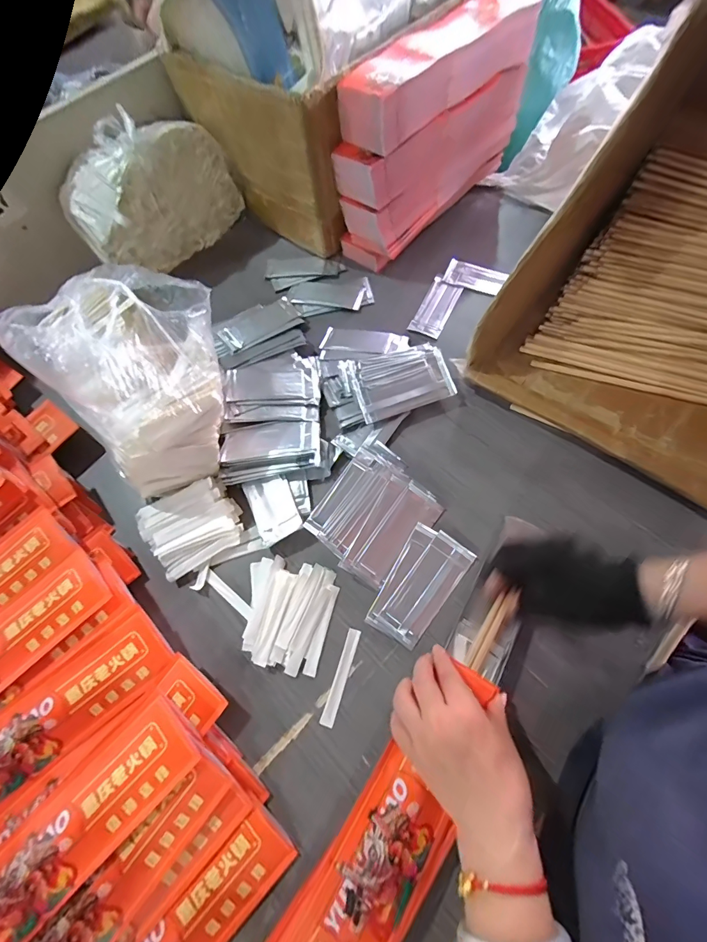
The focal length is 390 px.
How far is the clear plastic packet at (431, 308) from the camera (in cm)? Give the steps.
Opposite edges: (448, 283), (421, 335)
True span ≈ 8.8 cm
Apparent span = √((448 − 421)² + (335 − 283)²) = 59 px
Depth = focal length × true span / apparent span = 390 × 8.8 / 59 = 58.2 cm
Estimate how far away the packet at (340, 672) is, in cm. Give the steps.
Opposite edges: (356, 629), (324, 727)
True span ≈ 10.6 cm
Apparent span = √((356 − 324)² + (727 − 629)²) = 103 px
Depth = focal length × true span / apparent span = 390 × 10.6 / 103 = 40.1 cm
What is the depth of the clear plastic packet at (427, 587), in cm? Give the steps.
Opposite edges: (450, 537), (386, 635)
True span ≈ 12.7 cm
Apparent span = √((450 − 386)² + (635 − 537)²) = 117 px
Depth = focal length × true span / apparent span = 390 × 12.7 / 117 = 42.3 cm
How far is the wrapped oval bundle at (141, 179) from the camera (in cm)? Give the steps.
Opposite edges: (100, 120), (208, 248)
True span ≈ 26.9 cm
Apparent span = √((208 − 100)² + (248 − 120)²) = 167 px
Depth = focal length × true span / apparent span = 390 × 26.9 / 167 = 62.8 cm
